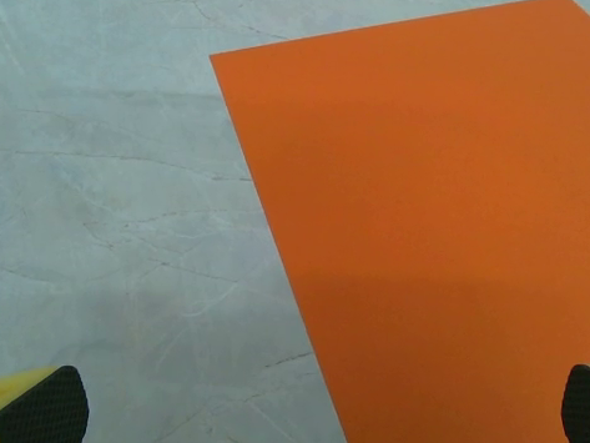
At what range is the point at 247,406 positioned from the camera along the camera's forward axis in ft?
0.456

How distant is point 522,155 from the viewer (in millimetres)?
190

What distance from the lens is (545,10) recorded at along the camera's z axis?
0.799 feet

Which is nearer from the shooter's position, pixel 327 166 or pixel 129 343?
pixel 129 343

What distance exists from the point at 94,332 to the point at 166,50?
125mm

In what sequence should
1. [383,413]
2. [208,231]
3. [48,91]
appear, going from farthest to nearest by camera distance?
[48,91] → [208,231] → [383,413]

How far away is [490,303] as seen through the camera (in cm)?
15.6

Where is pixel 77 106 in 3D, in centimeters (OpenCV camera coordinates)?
(-8.5, -4.5, 19.5)

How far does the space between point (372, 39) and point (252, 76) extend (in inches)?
2.41

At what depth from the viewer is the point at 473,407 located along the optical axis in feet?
0.454

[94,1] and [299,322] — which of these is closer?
[299,322]

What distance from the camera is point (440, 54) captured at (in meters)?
0.222

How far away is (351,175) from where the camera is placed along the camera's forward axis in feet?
0.601

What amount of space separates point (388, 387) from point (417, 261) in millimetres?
44

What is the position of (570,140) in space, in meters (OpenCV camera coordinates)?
(0.114, -0.033, 0.195)

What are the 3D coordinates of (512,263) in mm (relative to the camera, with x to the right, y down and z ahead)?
(74, 15, 164)

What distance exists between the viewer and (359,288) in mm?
158

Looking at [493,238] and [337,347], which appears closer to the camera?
[337,347]

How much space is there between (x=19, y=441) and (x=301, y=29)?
0.197m

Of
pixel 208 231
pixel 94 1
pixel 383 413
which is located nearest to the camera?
pixel 383 413

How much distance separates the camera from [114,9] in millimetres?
230

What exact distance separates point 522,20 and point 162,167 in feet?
0.628

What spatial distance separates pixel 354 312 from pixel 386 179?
0.181 feet
